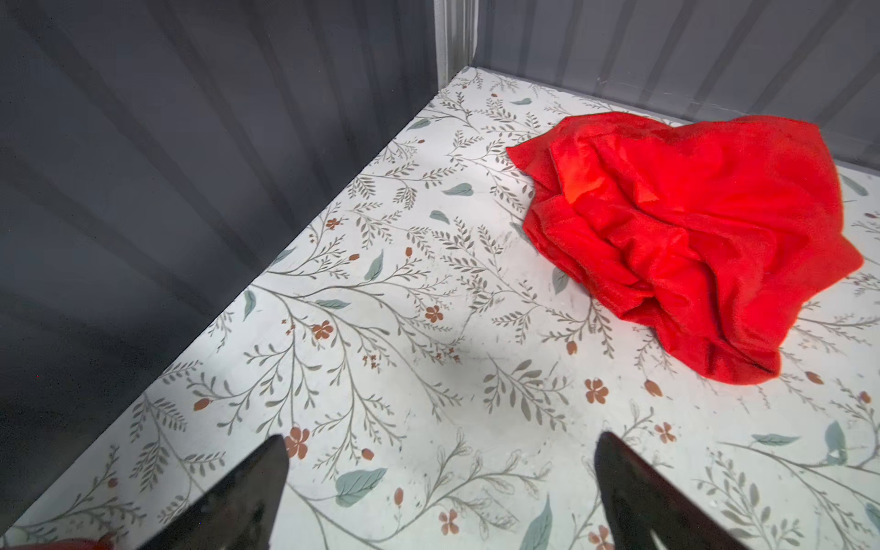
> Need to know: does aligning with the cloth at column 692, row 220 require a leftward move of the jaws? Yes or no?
no
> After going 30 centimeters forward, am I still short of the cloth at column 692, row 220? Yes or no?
no
